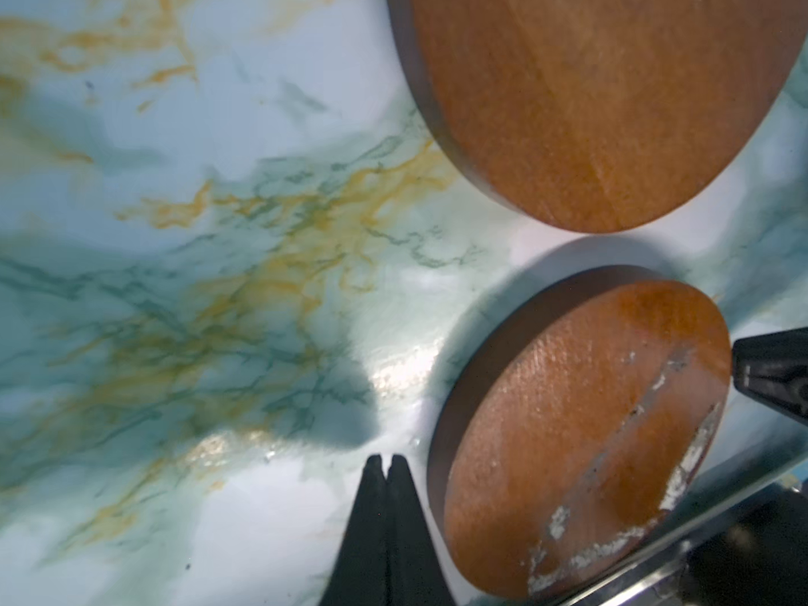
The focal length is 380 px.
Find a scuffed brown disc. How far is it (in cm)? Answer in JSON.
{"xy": [579, 418], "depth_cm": 11.0}
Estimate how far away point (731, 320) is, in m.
0.141
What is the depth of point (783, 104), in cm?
11.8
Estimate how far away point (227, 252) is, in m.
0.078
